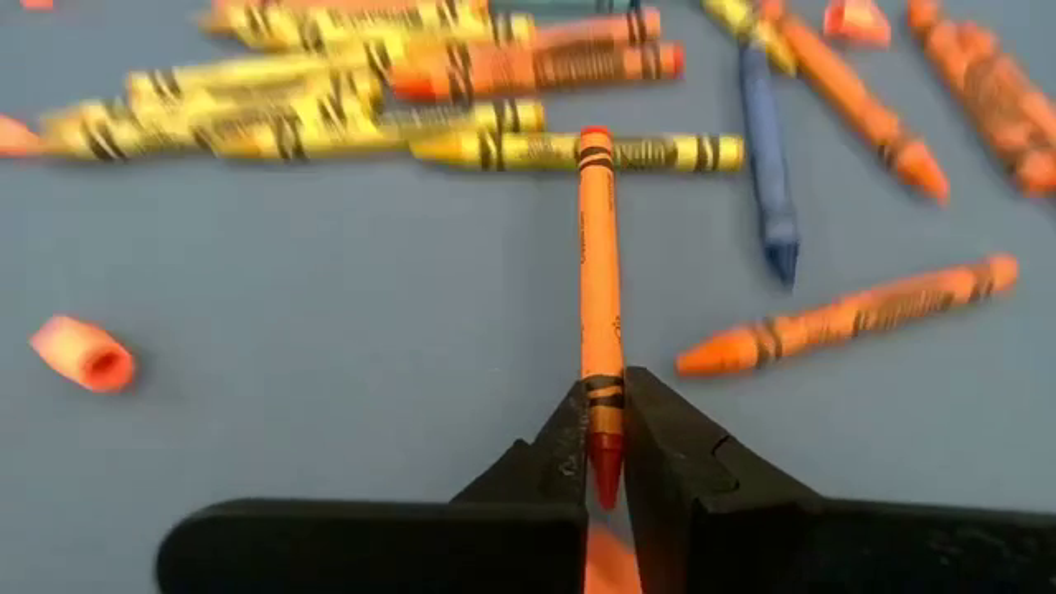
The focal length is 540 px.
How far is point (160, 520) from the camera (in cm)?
10.1
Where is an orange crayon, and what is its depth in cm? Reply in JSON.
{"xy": [875, 311], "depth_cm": 12.6}
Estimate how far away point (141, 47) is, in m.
0.17
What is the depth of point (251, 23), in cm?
16.9
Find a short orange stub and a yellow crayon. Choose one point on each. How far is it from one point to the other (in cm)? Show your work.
Short orange stub: pixel (71, 344), depth ≈ 10.9 cm
Yellow crayon: pixel (299, 141), depth ≈ 14.5 cm
Offset across the image ≈ 6.1 cm
Depth offset = 14.5 - 10.9 = 3.6 cm
Distance = √(offset across the image² + depth offset²) = √(6.1² + 3.6²) = 7.1 cm
